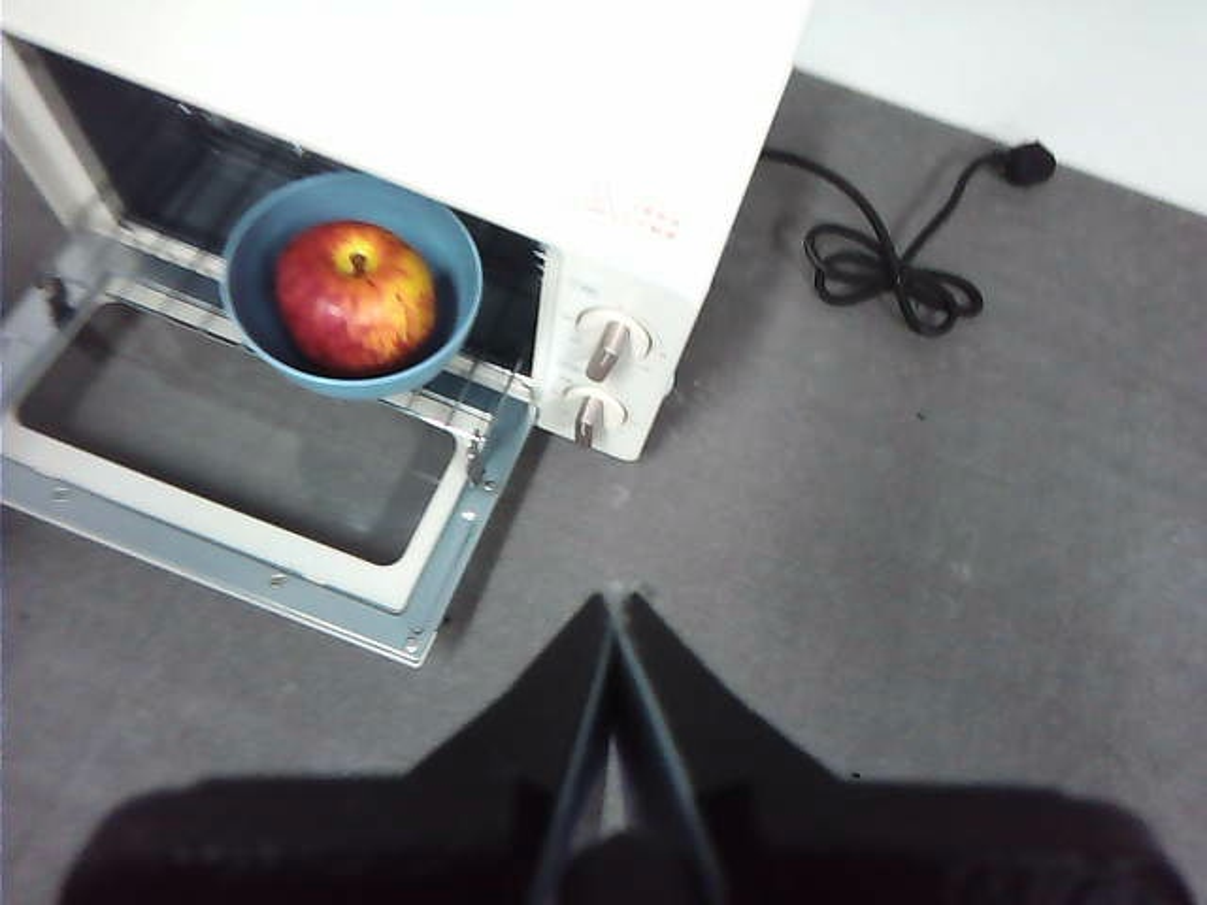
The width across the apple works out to 71 millimeters.
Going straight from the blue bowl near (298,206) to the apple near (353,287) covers 68 millimeters.
